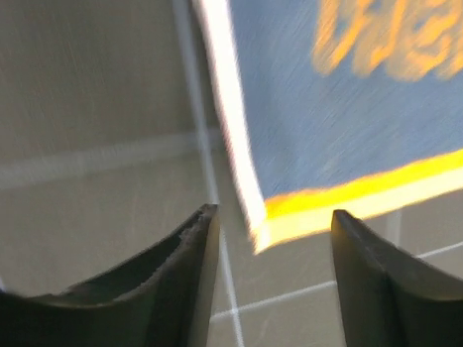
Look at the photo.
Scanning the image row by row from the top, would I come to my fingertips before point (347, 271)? Yes.
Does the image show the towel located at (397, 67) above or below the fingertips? Above.
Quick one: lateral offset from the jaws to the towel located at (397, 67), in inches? 2.3 in to the right.
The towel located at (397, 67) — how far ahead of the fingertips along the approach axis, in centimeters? 7.4 cm.
